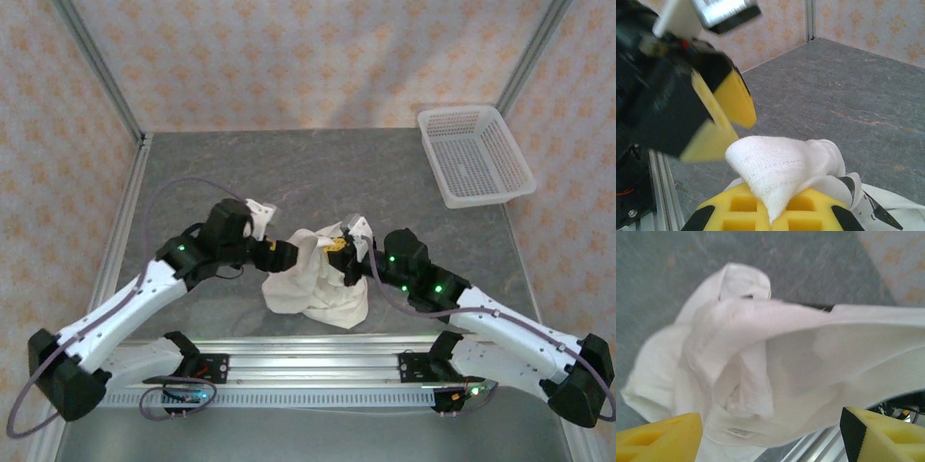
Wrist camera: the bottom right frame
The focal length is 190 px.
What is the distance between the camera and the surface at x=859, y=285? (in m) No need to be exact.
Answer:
0.52 m.
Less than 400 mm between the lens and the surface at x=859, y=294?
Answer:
No.
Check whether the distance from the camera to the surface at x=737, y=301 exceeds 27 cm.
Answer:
No.
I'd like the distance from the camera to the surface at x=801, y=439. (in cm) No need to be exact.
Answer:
32 cm.
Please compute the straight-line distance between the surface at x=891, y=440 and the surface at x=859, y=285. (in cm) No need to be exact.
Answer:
54 cm.
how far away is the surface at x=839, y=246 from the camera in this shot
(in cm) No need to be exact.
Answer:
52 cm.
